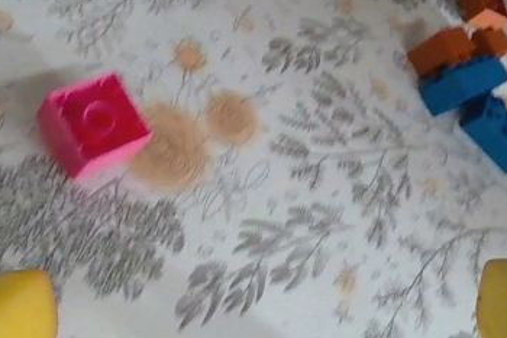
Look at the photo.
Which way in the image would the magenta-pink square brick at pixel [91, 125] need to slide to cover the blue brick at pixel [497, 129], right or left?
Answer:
right
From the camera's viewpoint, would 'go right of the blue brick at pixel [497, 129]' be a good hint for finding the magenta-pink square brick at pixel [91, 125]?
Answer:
no
